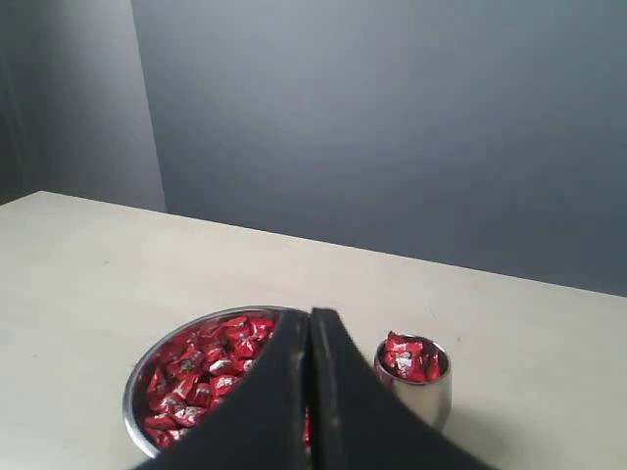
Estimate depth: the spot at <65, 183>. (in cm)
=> It's 157.2 cm away.
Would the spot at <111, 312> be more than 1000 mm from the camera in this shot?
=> nope
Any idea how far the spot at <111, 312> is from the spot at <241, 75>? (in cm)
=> 65.4 cm
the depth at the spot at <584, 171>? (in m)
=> 0.865 m, roughly.
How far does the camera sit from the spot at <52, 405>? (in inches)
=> Close to 19.8 in.
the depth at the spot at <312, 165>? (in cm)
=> Estimated at 111.3 cm.
